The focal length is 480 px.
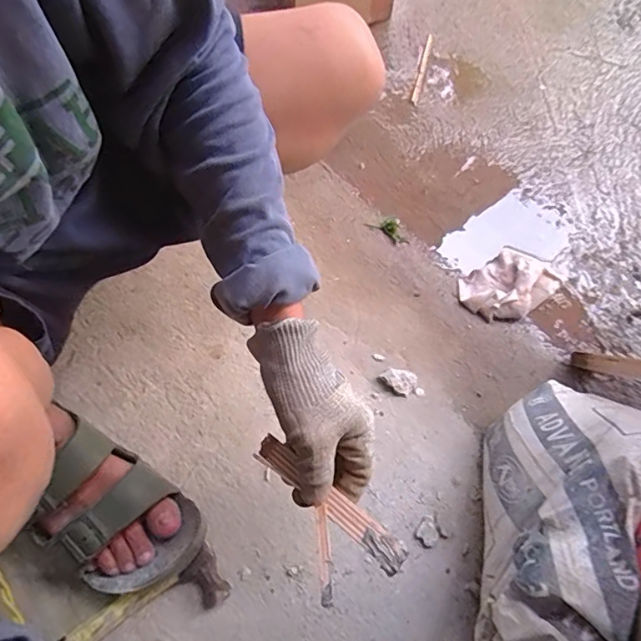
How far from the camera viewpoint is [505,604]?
0.383 metres

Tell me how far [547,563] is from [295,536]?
256mm

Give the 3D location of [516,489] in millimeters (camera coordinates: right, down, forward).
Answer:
(193, 167, 475)

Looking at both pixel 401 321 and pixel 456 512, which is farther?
pixel 401 321

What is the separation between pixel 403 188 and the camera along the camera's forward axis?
2.598 ft

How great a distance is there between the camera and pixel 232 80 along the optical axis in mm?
333

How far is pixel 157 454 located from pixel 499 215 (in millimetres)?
617

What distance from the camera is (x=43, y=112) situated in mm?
271

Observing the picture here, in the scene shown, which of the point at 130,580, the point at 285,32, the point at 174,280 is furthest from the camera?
the point at 174,280

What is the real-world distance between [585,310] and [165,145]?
63.7 cm

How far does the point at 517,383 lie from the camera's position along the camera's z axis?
0.663 metres

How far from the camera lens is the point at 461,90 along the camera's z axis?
83.1 centimetres

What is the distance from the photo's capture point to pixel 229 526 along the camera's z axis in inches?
20.38

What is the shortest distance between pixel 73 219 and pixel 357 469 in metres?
0.282

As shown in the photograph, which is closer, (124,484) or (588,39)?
(124,484)

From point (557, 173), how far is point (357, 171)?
32.7 centimetres

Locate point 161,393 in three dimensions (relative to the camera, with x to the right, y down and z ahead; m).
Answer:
(-0.187, 0.086, 0.568)

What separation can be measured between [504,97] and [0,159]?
0.818 meters

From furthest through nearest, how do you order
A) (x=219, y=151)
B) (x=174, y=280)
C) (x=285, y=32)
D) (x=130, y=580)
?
(x=174, y=280) > (x=130, y=580) > (x=285, y=32) > (x=219, y=151)

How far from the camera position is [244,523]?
52.1cm

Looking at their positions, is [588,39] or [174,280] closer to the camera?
[174,280]

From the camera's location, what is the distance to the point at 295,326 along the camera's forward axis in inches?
13.89

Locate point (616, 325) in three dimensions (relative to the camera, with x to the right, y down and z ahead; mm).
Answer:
(437, 7, 711)
